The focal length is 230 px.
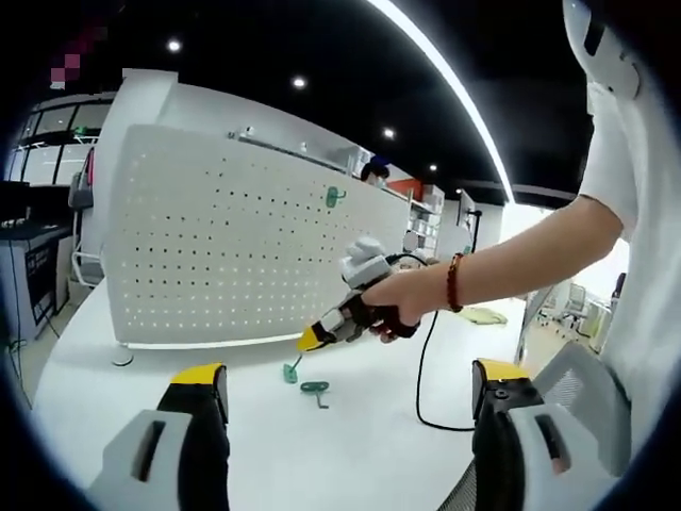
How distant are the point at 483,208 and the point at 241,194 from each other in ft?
19.325

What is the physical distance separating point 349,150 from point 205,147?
3.144 meters

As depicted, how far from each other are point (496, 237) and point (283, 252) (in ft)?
18.328

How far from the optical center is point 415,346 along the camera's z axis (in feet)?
1.714

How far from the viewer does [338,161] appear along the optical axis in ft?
10.410

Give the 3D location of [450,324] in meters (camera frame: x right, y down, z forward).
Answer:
(0.375, 0.227, 0.727)

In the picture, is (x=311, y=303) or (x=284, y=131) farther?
(x=284, y=131)

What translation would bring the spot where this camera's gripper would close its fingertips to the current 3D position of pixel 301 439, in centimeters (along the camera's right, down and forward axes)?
(-5.1, 16.5, 8.1)

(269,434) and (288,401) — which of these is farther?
(288,401)

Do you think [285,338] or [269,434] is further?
[285,338]

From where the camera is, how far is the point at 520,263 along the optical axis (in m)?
0.197

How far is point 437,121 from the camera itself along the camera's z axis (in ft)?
9.002

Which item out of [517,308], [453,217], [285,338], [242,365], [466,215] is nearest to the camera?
[242,365]

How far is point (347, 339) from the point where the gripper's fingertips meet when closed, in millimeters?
204

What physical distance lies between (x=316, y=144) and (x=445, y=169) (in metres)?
2.919

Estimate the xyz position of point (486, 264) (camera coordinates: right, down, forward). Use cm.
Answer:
(16.2, 0.4, 22.4)

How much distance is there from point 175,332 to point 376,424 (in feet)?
1.175

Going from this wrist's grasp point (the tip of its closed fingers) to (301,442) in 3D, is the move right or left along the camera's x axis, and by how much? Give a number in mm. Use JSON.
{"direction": "left", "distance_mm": 51}

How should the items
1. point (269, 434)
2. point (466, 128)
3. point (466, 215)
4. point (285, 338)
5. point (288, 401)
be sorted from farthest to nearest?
1. point (466, 128)
2. point (466, 215)
3. point (285, 338)
4. point (288, 401)
5. point (269, 434)

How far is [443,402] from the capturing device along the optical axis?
0.304 metres

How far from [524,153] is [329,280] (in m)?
4.156

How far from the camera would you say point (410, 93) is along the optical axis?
2.250 meters

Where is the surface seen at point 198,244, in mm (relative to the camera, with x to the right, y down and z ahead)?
(-238, -27, 305)

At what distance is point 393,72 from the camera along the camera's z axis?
1.912m

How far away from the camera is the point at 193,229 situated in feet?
0.965

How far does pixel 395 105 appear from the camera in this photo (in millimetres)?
2618

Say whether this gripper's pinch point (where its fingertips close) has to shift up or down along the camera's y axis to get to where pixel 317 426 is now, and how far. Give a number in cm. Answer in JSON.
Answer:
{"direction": "down", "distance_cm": 16.4}
